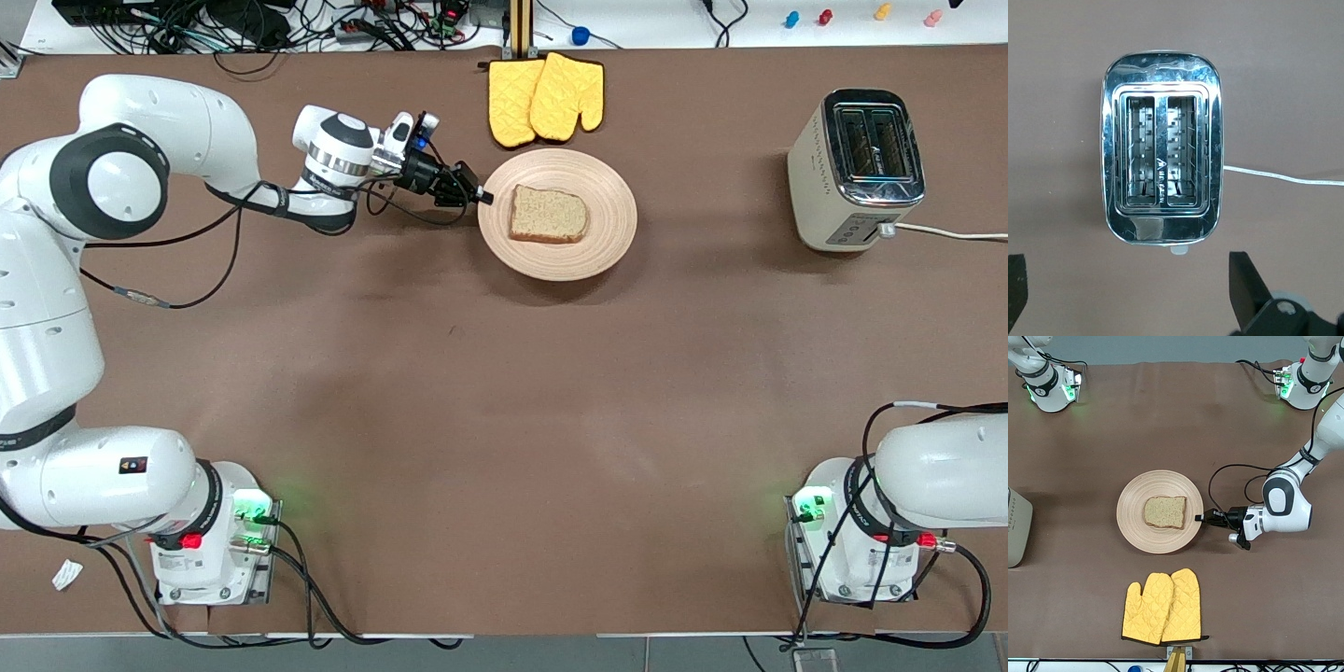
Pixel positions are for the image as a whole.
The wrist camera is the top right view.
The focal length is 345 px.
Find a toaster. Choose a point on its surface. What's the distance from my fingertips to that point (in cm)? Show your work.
Where the fingertips would meet: at (1127, 258), depth: about 16.4 cm
Toaster: at (1161, 155), depth: about 43.8 cm
Ahead = object depth - fingertip depth = 43.8 - 16.4 = 27.4 cm
Right of the fingertips: about 2.4 cm
Down from the fingertips: about -3.3 cm
Straight-line distance = sqrt(ahead^2 + right^2 + down^2) = sqrt(27.4^2 + 2.4^2 + (-3.3)^2) = 27.7 cm
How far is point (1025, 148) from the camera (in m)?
0.62
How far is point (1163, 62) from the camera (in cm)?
42.5
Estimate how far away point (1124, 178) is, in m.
0.44
